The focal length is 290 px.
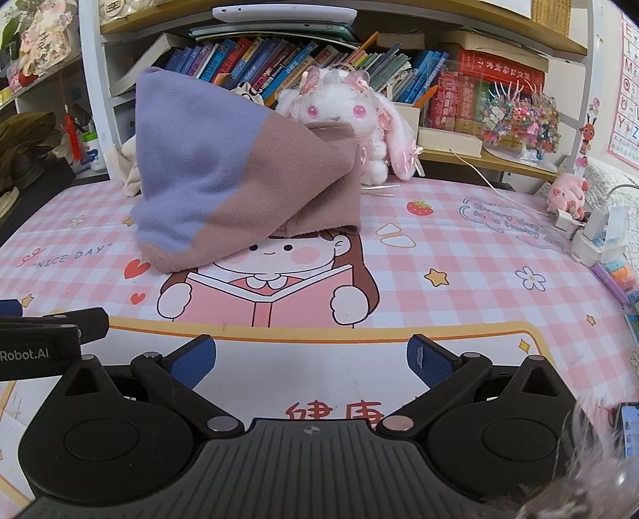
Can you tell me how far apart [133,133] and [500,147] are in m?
0.77

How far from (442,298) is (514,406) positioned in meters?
0.22

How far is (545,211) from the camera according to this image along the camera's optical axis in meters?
0.40

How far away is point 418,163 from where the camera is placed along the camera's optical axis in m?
0.42

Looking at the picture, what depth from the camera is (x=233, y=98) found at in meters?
0.27

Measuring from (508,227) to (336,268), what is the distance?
0.27 meters

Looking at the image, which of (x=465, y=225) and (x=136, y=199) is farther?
(x=136, y=199)

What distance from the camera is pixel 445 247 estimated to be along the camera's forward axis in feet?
1.04

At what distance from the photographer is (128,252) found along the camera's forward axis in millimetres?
318

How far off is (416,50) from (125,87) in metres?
0.57

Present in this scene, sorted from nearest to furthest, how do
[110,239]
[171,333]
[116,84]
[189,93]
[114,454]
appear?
[114,454]
[171,333]
[189,93]
[110,239]
[116,84]

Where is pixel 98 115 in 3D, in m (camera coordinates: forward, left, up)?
(0.419, 0.412, 0.295)

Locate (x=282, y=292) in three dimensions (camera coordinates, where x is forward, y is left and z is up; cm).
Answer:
(26.7, 2.3, -2.3)

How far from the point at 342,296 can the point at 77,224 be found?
44.1cm

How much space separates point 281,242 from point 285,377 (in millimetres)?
161

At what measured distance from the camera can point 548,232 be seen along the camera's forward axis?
34.7cm

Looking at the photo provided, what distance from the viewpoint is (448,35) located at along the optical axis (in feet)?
1.31

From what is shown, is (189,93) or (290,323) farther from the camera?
(189,93)

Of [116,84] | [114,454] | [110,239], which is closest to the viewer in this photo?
[114,454]

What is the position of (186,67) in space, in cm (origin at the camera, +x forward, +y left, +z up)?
(44.7, 23.5, 38.4)

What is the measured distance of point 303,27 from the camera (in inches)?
13.99

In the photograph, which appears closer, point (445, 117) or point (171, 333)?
point (171, 333)

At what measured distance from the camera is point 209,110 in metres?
0.27
